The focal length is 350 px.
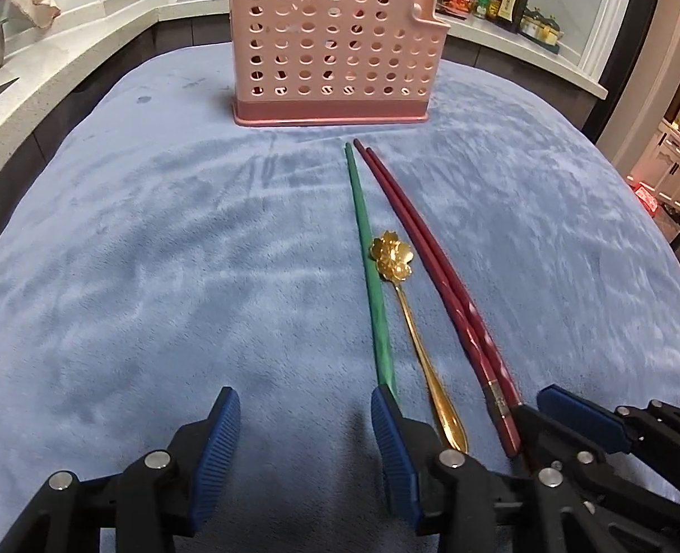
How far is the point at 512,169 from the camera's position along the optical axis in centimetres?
27.9

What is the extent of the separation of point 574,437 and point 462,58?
0.939 metres

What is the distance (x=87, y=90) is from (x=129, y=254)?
0.401 meters

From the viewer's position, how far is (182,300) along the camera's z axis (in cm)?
15.8

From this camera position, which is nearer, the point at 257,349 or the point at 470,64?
the point at 257,349

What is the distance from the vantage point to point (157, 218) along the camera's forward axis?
7.35 inches

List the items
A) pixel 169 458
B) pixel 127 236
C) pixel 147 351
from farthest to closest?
pixel 127 236, pixel 147 351, pixel 169 458

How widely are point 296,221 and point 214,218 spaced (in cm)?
4.9

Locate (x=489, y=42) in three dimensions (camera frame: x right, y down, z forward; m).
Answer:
(0.409, -0.619, 0.691)

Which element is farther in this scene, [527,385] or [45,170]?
[45,170]

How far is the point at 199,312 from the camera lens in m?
0.155

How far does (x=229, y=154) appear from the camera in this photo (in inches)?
9.17

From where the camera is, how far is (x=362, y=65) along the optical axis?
0.816ft

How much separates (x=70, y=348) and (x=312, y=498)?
136 millimetres

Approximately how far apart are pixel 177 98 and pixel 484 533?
1.302 feet

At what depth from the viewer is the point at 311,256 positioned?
186 millimetres

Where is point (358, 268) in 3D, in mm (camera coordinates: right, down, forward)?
(10, -4, 186)

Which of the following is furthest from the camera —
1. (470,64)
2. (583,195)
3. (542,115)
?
(470,64)

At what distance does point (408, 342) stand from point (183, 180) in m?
0.176

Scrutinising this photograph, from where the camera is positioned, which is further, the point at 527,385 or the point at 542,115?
the point at 542,115

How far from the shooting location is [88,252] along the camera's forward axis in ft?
0.539

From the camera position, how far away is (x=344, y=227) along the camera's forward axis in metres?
0.203

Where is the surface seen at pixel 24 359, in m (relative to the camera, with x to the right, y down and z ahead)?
(-0.163, 0.040, 0.119)
